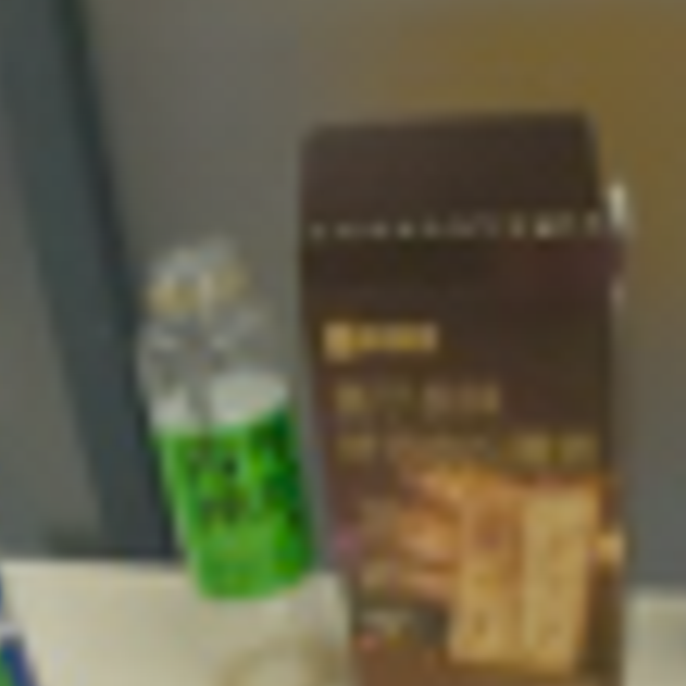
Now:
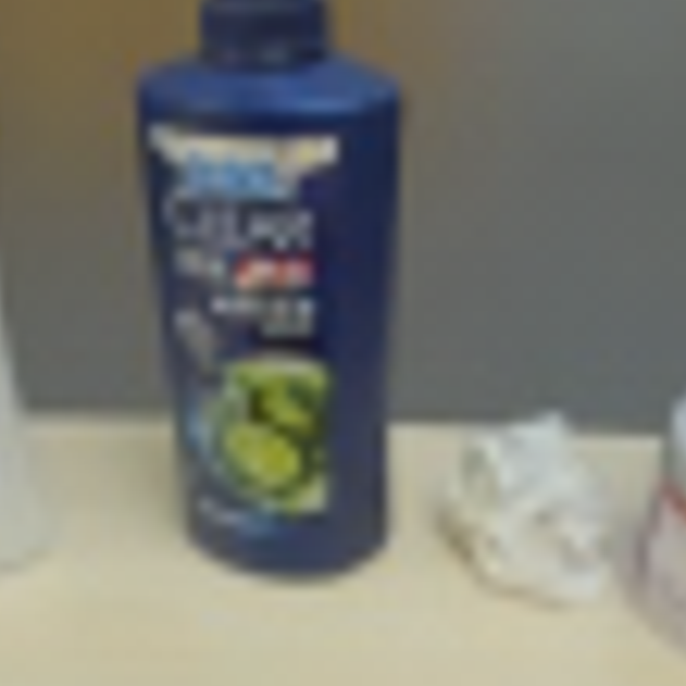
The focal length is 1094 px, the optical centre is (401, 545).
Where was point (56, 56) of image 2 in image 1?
out of view
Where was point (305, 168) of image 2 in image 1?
out of view
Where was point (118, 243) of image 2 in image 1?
out of view
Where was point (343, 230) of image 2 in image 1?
out of view
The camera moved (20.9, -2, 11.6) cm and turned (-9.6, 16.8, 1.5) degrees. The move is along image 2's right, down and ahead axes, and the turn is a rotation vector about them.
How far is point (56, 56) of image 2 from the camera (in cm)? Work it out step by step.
In image 1: out of view, so can't triangulate
Depth ~ 44.7 cm
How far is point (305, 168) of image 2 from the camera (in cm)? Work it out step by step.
In image 1: out of view, so can't triangulate
Depth ~ 28.5 cm
